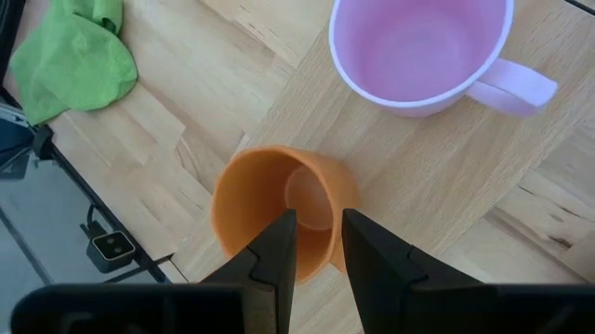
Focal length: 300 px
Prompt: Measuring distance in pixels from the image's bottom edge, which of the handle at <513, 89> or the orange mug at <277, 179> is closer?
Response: The orange mug

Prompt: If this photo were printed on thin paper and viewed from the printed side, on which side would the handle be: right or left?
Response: Right

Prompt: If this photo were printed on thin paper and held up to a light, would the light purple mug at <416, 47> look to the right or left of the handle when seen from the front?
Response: Left

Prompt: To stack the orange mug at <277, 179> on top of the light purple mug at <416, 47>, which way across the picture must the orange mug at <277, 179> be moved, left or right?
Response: Right

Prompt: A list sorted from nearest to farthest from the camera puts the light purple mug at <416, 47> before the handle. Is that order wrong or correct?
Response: Wrong

